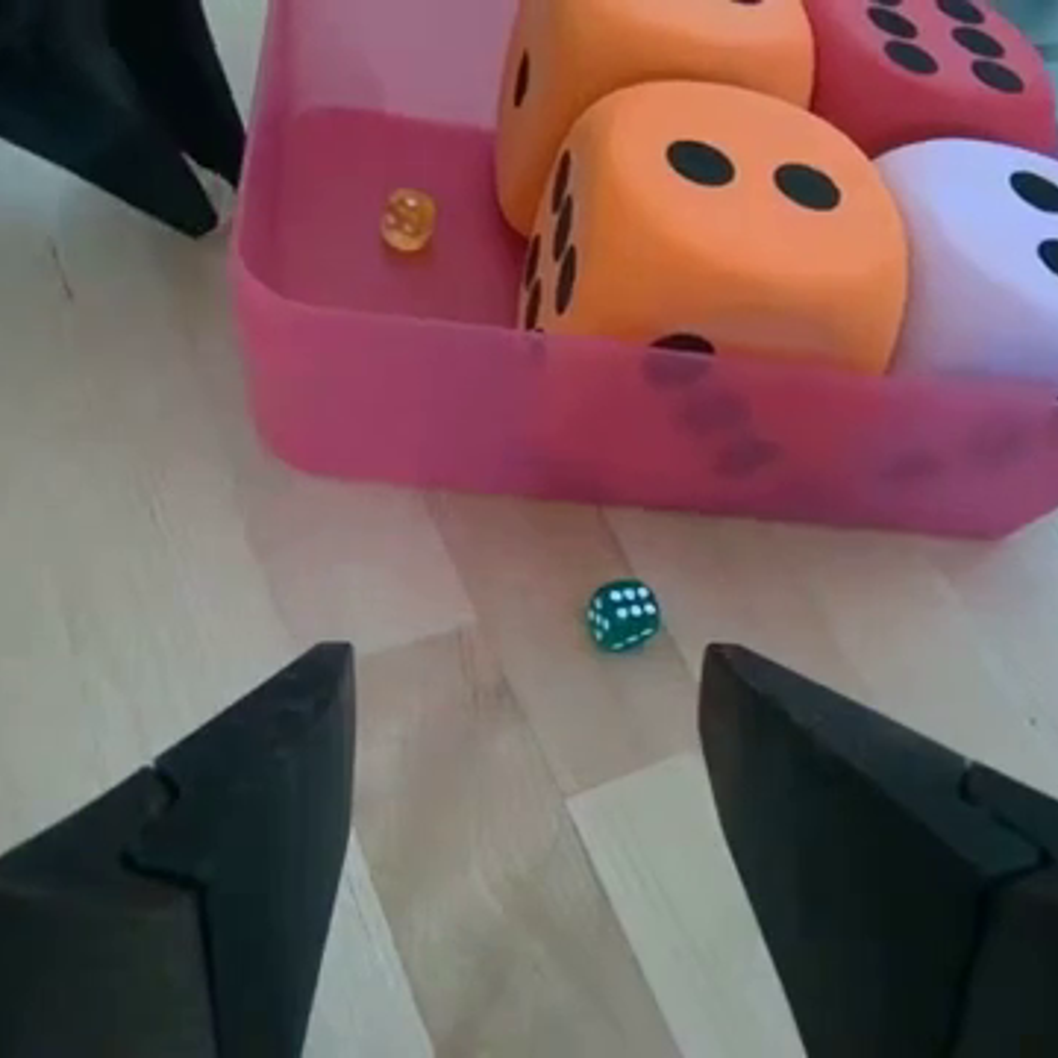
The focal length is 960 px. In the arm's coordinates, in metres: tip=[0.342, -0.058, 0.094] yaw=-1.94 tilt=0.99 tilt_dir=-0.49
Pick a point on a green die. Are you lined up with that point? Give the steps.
Green die: at (621, 612)
Spot straight below the gripper: (411, 919)
Error right in the image ≈ 0.048 m
Error up in the image ≈ 0.070 m
Image right, in the arm's axes = (cos(yaw), sin(yaw)) = (cos(-1.94), sin(-1.94)) = (-0.361, -0.933)
Image up, in the arm's axes = (-sin(yaw), cos(yaw)) = (0.933, -0.361)
Move = error right · image right + error up · image up = 0.048 · (-0.361, -0.933) + 0.070 · (0.933, -0.361) = (0.048, -0.070) m
Goal = tip + move = (0.342, -0.058) + (0.048, -0.070) = (0.390, -0.128) m
Distance to move = √(0.048² + (-0.070)²) = 0.085 m
Lined up (within 0.02 m)? 0.085 ≥ 0.02, so no
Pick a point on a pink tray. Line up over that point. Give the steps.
Pink tray: at (412, 395)
Spot straight below the gripper: (411, 919)
Error right in the image ≈ -0.009 m
Error up in the image ≈ 0.102 m
Image right, in the arm's axes = (cos(yaw), sin(yaw)) = (cos(-1.94), sin(-1.94)) = (-0.361, -0.933)
Image up, in the arm's axes = (-sin(yaw), cos(yaw)) = (0.933, -0.361)
Move = error right · image right + error up · image up = -0.009 · (-0.361, -0.933) + 0.102 · (0.933, -0.361) = (0.098, -0.028) m
Goal = tip + move = (0.342, -0.058) + (0.098, -0.028) = (0.440, -0.086) m
Distance to move = √(0.098² + (-0.028)²) = 0.102 m
Lined up before moving (within 0.02 m)? 0.102 ≥ 0.02, so no
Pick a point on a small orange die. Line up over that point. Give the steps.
Small orange die: at (407, 230)
Spot straight below the gripper: (411, 919)
Error right in the image ≈ -0.009 m
Error up in the image ≈ 0.203 m
Image right, in the arm's axes = (cos(yaw), sin(yaw)) = (cos(-1.94), sin(-1.94)) = (-0.361, -0.933)
Image up, in the arm's axes = (-sin(yaw), cos(yaw)) = (0.933, -0.361)
Move = error right · image right + error up · image up = -0.009 · (-0.361, -0.933) + 0.203 · (0.933, -0.361) = (0.193, -0.065) m
Goal = tip + move = (0.342, -0.058) + (0.193, -0.065) = (0.535, -0.123) m
Distance to move = √(0.193² + (-0.065)²) = 0.204 m
Lined up before moving (within 0.02 m)? 0.204 ≥ 0.02, so no
